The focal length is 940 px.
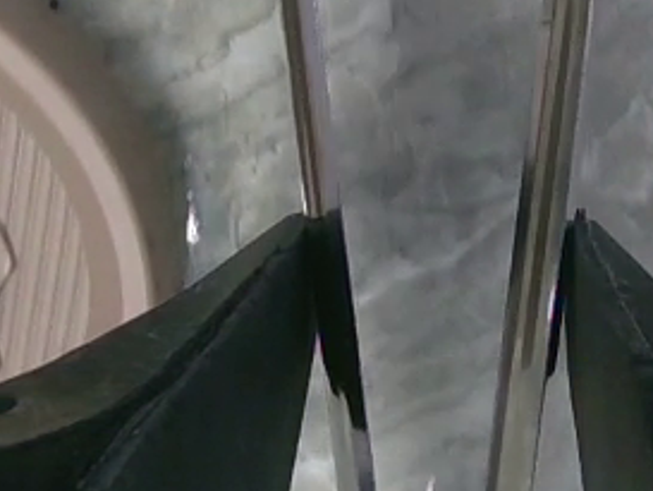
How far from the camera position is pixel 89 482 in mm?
69

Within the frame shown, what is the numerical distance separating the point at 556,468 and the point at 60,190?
0.361ft

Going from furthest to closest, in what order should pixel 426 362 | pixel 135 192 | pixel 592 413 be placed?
pixel 426 362
pixel 135 192
pixel 592 413

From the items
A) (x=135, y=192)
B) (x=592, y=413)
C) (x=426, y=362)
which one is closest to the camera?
(x=592, y=413)

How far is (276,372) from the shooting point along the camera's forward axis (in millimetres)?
122

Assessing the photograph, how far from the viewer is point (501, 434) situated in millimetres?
191

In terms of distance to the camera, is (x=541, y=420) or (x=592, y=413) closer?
(x=592, y=413)

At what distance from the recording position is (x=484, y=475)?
0.636 feet

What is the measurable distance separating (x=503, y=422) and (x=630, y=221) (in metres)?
0.048

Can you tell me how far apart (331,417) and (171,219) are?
0.162ft

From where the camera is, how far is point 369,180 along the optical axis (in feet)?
0.555

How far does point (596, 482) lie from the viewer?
11.0cm

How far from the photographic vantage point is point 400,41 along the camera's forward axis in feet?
0.522

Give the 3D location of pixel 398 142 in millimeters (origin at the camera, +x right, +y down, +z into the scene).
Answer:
(13, -18, 166)

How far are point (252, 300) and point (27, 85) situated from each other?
56 mm

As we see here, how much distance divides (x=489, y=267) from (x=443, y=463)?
0.141 feet

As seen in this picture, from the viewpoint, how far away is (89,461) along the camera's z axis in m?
0.069

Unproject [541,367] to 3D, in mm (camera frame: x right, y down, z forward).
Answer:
(42, 24, 182)

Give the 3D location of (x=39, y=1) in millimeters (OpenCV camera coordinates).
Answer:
(-45, -39, 153)

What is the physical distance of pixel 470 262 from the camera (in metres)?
0.176

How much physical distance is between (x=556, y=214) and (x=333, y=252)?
0.154 ft

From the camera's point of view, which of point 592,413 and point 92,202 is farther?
point 92,202
